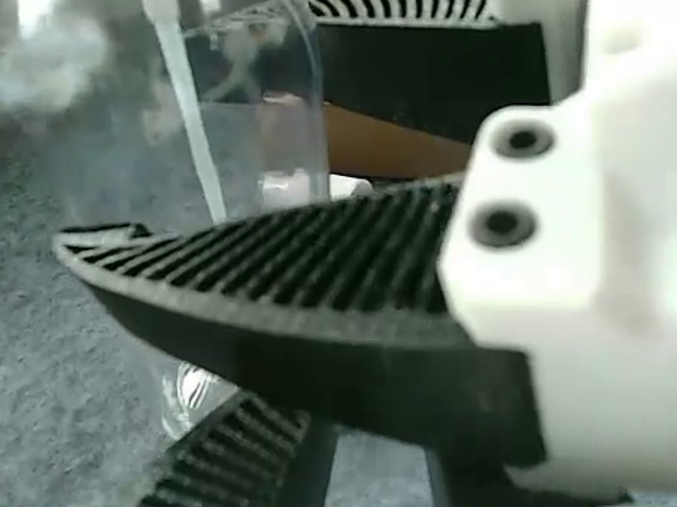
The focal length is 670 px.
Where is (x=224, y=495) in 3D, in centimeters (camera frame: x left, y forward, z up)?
(1.5, 9.0, -3.2)

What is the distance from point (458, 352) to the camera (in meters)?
0.07

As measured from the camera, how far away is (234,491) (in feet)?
0.30

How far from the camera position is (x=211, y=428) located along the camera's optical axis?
104mm

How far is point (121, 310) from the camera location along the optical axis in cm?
9.7

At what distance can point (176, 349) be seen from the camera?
3.70 inches

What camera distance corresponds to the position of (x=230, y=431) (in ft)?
0.34

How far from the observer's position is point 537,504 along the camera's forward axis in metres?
0.09

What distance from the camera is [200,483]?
0.09 m

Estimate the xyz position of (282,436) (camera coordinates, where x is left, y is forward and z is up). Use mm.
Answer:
(8, 103, -27)
